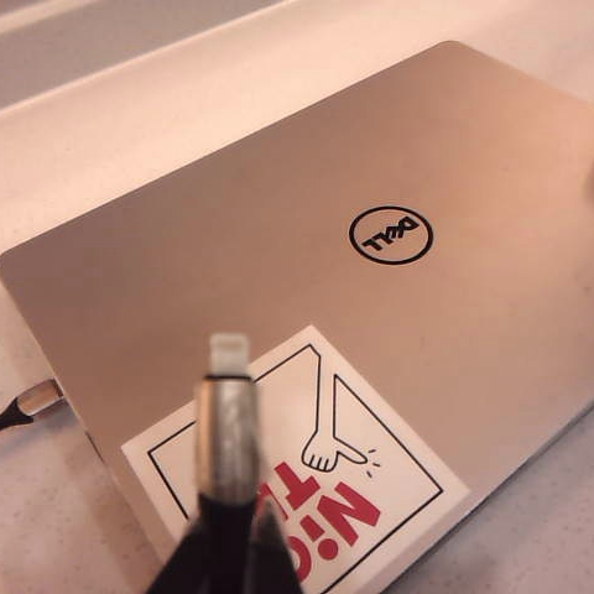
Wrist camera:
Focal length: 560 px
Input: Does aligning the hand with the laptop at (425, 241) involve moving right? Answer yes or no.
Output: Yes.
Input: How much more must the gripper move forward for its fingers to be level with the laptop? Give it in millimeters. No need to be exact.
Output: Approximately 183 mm.
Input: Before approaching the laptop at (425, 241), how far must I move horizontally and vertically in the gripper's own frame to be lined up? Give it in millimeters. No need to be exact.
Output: 71 mm to the right, 27 mm down.
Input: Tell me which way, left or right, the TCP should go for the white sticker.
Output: Right.
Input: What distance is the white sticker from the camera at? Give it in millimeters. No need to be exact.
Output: Approximately 195 mm.
